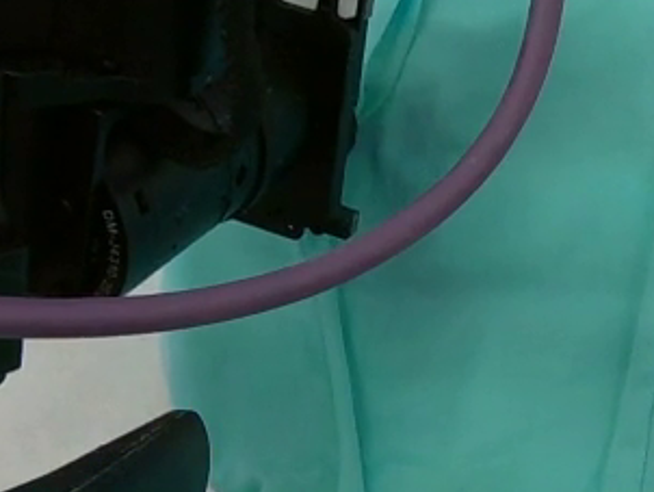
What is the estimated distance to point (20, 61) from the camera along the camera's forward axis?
18.3 centimetres

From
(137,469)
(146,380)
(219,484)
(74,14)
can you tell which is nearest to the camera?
(137,469)

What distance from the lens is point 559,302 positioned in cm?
33.5

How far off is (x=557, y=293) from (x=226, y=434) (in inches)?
5.93

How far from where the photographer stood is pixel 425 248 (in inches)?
14.38

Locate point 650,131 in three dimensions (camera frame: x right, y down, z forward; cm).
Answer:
(13.1, -4.7, 33.4)

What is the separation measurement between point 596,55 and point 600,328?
0.115m

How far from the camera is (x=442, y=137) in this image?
0.376 meters

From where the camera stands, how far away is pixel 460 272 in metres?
0.356

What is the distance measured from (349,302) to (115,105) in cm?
19.1

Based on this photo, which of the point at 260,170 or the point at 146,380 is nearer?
the point at 260,170

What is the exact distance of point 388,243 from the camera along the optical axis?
0.179 metres

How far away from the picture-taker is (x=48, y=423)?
41.7 cm

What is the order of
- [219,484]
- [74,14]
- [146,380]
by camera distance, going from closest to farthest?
[74,14]
[219,484]
[146,380]

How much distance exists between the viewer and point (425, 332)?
353 mm

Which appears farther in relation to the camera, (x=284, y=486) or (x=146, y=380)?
(x=146, y=380)

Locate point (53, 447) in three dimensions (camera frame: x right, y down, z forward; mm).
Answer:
(-126, 94, 412)

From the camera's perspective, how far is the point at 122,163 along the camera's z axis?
0.694 feet

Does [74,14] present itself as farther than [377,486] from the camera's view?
No

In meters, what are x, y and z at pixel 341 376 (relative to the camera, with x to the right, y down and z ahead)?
(0.006, 0.054, 0.354)

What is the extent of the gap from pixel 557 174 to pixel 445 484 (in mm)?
136

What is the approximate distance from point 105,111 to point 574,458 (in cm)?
21.4

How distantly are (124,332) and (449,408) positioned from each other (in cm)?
20.2
